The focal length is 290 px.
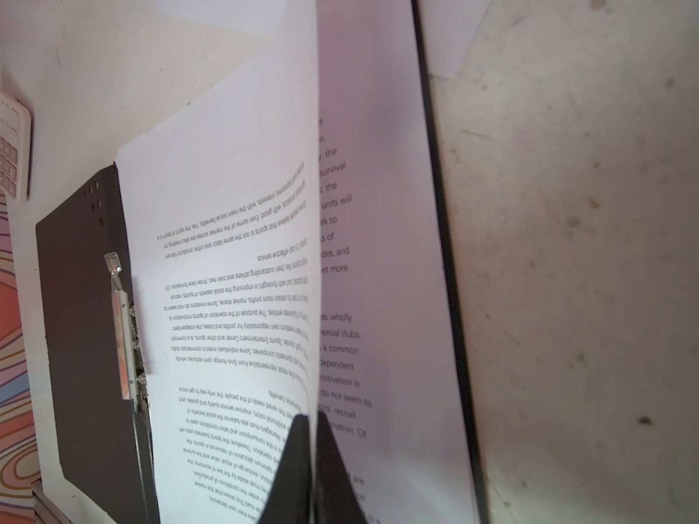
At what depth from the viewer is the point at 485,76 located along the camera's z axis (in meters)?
0.10

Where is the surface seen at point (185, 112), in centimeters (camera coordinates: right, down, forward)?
(-10.1, -8.6, 16.7)

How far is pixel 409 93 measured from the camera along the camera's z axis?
0.11 meters

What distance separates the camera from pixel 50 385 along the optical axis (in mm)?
344

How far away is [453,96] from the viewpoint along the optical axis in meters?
0.10

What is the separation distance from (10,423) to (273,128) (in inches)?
26.88

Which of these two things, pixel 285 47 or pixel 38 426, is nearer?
pixel 285 47

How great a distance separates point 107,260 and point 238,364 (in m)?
0.17

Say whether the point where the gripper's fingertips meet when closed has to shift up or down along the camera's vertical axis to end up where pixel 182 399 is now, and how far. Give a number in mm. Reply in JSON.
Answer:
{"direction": "down", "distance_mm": 37}

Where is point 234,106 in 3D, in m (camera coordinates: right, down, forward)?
(-0.060, -0.076, 0.146)

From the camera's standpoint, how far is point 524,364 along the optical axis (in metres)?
0.10

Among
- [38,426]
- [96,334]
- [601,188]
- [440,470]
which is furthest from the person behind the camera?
[38,426]

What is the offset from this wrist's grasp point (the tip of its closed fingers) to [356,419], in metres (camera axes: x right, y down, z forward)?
(0.017, 0.012, 0.034)

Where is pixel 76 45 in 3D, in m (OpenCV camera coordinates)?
(-0.257, -0.192, 0.241)

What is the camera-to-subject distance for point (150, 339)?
0.654ft

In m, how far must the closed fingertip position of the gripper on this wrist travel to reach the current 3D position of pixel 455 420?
0.05

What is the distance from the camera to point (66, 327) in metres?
0.29

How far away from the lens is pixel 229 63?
14.9 cm

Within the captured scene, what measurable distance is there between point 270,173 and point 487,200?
0.09 m

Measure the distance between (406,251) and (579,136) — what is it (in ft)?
0.18

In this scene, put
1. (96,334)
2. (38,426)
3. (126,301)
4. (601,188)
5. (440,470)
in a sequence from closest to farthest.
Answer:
(601,188)
(440,470)
(126,301)
(96,334)
(38,426)

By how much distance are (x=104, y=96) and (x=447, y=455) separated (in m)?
0.33

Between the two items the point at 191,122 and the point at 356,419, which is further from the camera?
the point at 191,122

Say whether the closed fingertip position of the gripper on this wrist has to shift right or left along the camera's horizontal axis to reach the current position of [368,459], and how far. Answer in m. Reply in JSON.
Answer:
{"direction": "right", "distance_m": 0.023}

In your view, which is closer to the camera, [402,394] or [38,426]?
[402,394]

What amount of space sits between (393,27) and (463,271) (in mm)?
86

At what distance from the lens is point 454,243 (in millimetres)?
106
